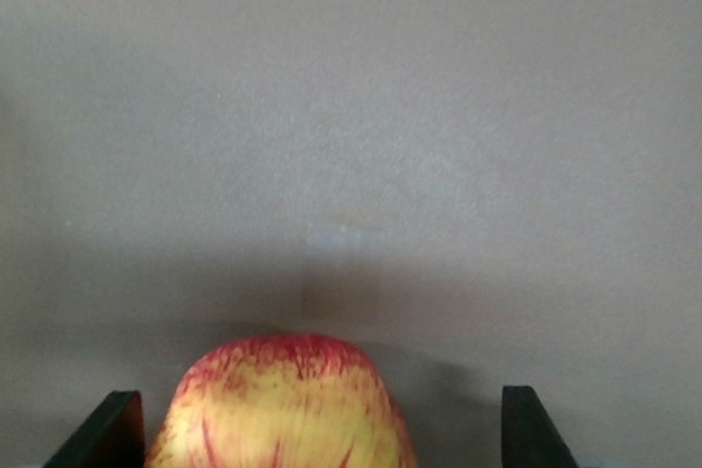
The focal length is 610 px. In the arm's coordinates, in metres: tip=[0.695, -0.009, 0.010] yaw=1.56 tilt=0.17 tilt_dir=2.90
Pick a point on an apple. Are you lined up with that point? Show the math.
Apple: at (281, 445)
Where the gripper would land: (326, 403)
Gap right in the picture ≈ -0.008 m
Gap up in the picture ≈ 0.002 m
Picture right, in the arm's axes = (cos(yaw), sin(yaw)) = (cos(1.56), sin(1.56)) = (0.011, 1.000)
Picture up, in the arm's axes = (-sin(yaw), cos(yaw)) = (-1.000, 0.011)
Move = gap right * picture right + gap up * picture up = -0.008 * (0.011, 1.000) + 0.002 * (-1.000, 0.011) = (-0.002, -0.008) m
Target = tip + move = (0.695, -0.009) + (-0.002, -0.008) = (0.693, -0.017) m
Distance to move = sqrt((-0.002)^2 + (-0.008)^2) = 0.008 m
Lined up (within 0.02 m)? 0.008 < 0.02, so yes
